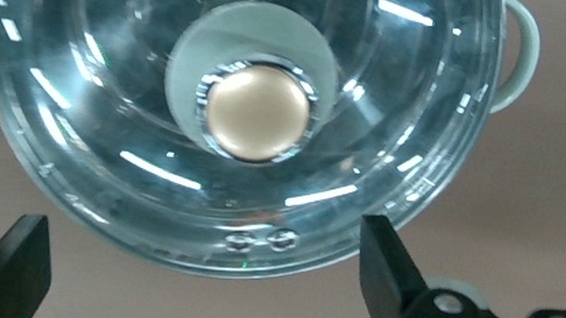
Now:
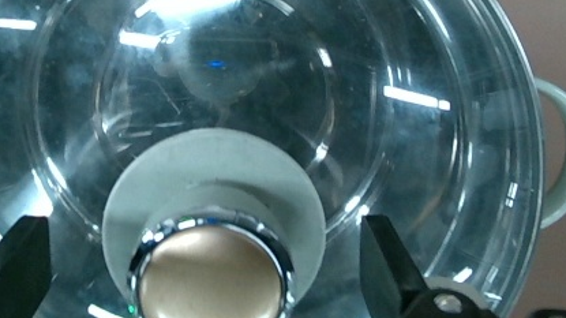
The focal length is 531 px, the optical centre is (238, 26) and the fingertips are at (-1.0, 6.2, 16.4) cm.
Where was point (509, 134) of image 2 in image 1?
[476, 50]
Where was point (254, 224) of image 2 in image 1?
[291, 66]
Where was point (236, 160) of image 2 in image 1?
[275, 24]
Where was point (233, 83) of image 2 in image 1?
out of view
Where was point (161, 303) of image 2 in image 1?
[222, 121]
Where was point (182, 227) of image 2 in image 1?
[238, 67]
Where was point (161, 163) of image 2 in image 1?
[217, 24]
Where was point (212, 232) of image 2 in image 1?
[260, 72]
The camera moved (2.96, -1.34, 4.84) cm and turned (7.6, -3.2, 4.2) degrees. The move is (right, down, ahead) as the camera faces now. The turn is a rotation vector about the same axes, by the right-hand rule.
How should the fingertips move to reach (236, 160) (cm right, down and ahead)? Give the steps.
In image 1: (275, 24)
Lens distortion: small
With the camera's turn undone = (275, 24) rotated by (-7.6, 3.2, -4.2) degrees = (308, 91)
Shift in x = 308 - 236 = 72 px
Pixels from centre = 308 - 238 = 70 px
Depth = (focal length * move right - pixels from centre * move ahead) / shift = (531 * 2.96 - 70 * 4.84) / 72 = (1571.76 - 338.8) / 72 = 1232.96 / 72 = 17.1 cm
Right of the camera = (x - centre x) * depth / focal length = (236 - 238) * 17.1 / 531 = -0.1 cm
Down from the camera = (y - centre y) * depth / focal length = (160 - 26) * 17.1 / 531 = 4.3 cm
Offset = (right, down, depth) - fingertips = (-0.1, 4.3, 17.1) - (-1.0, 6.2, 16.4) = (0.9, -1.9, 0.7) cm
If I closed now, would that point be between the fingertips? no
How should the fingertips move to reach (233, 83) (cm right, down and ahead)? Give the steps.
In image 1: out of view, so can't triangulate
Estimated depth ~ 23.9 cm
Right of the camera = (x - centre x) * depth / focal length = (233 - 238) * 23.9 / 531 = -0.2 cm
Down from the camera = (y - centre y) * depth / focal length = (83 - 26) * 23.9 / 531 = 2.6 cm
Offset = (right, down, depth) - fingertips = (-0.2, 2.6, 23.9) - (-1.0, 6.2, 16.4) = (0.8, -3.6, 7.5) cm
If I closed now, would that point be between the fingertips? no
